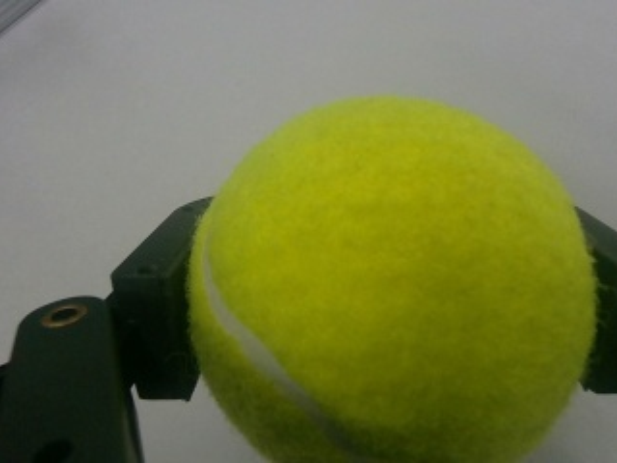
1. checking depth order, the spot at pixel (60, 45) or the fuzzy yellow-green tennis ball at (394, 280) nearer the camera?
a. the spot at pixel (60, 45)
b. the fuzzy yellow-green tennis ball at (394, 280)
b
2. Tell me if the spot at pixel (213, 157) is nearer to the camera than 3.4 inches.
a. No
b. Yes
a
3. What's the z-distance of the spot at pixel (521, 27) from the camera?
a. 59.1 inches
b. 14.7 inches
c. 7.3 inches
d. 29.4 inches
c
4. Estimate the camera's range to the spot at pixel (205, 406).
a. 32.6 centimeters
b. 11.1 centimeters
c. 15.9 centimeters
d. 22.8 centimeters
c
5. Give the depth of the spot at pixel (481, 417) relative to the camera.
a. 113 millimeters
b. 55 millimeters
b
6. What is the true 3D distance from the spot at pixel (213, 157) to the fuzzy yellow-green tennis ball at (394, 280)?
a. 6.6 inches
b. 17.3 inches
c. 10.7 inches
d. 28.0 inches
a
